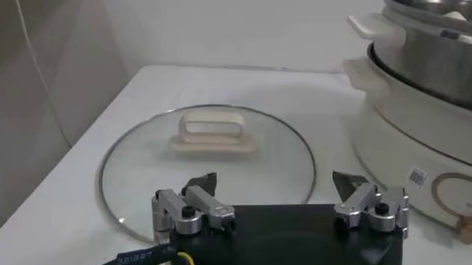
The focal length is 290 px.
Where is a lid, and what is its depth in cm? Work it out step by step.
Pixel: (233, 142)
Opposite edges: (99, 192), (303, 139)
Span in the image = √((303 - 99)² + (192 - 139)²) = 211 px
Actual span ≈ 28.3 cm
Depth = focal length · actual span / span in the image = 290 · 28.3 / 211 = 38.9 cm
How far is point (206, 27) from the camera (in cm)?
65.2
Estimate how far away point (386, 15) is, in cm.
33.7
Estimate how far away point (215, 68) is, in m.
0.687
